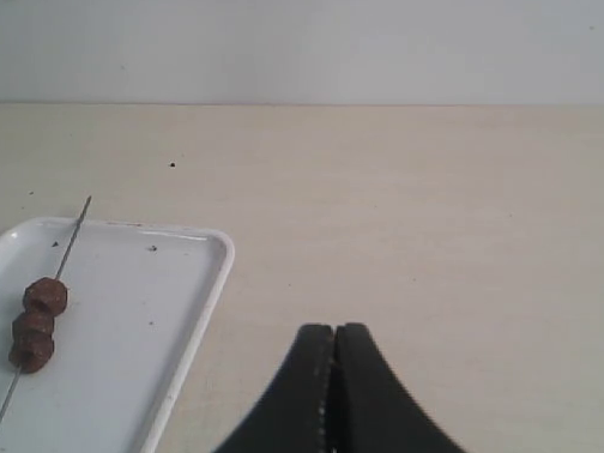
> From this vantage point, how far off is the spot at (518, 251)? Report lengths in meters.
Around 0.435 meters.
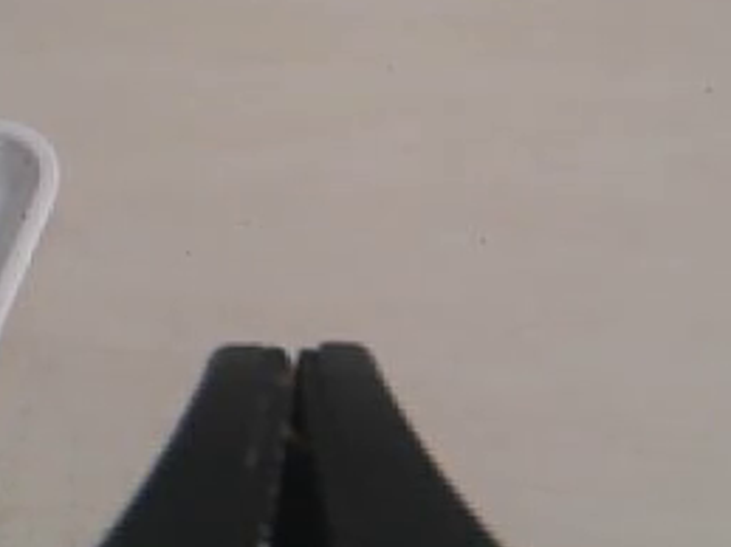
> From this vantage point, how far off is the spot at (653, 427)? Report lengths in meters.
Around 0.385 meters.
